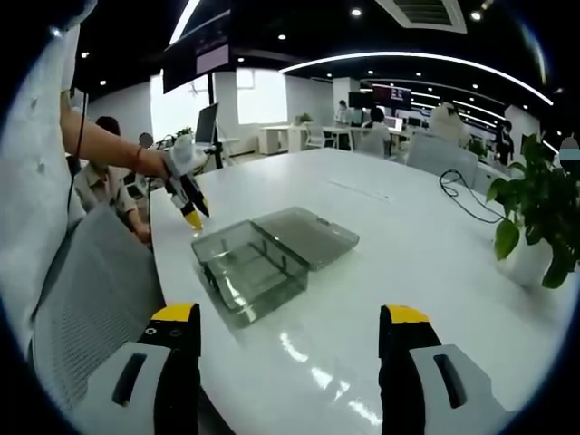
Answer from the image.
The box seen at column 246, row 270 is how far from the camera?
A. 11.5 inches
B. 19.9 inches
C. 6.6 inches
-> A.
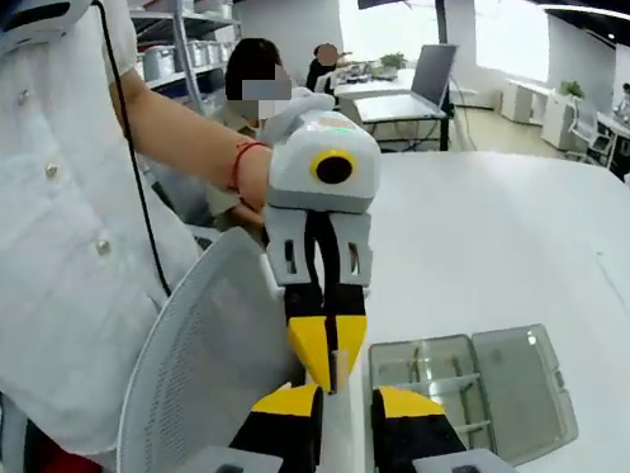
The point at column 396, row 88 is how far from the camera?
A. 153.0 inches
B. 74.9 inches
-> B.
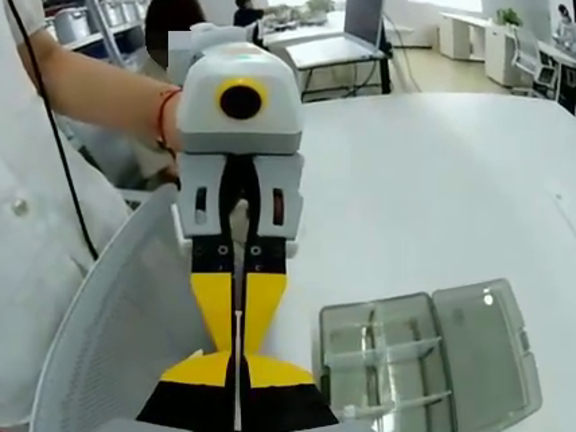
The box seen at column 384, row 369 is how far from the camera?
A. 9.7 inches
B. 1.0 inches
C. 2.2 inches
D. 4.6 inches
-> A.
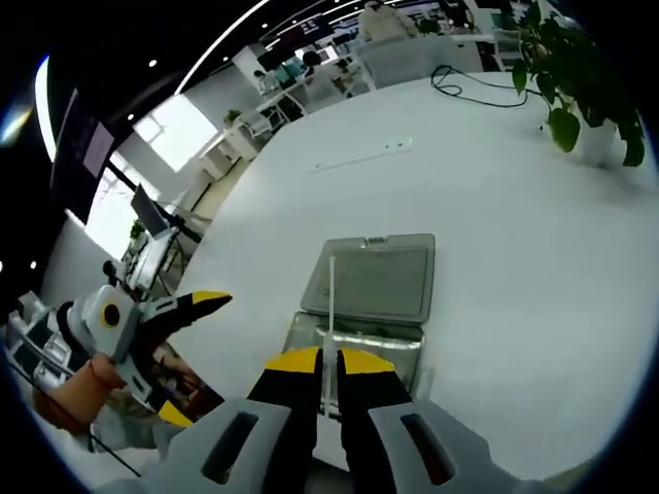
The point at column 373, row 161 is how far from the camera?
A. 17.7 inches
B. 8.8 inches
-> A.
